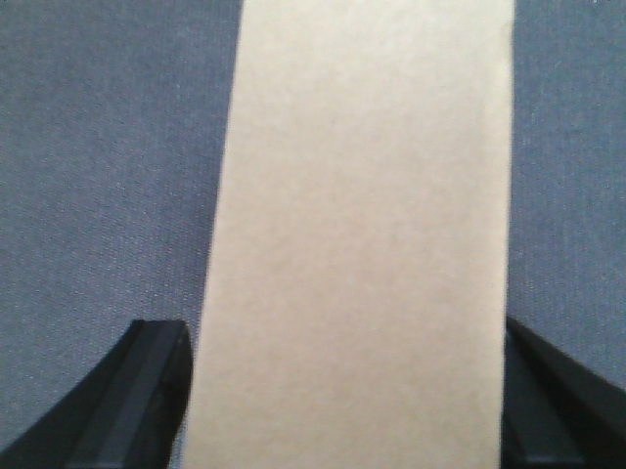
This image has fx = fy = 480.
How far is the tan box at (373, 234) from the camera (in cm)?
7.4
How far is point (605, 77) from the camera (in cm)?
25.6
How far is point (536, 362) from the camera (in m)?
0.08
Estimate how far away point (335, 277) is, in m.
0.07
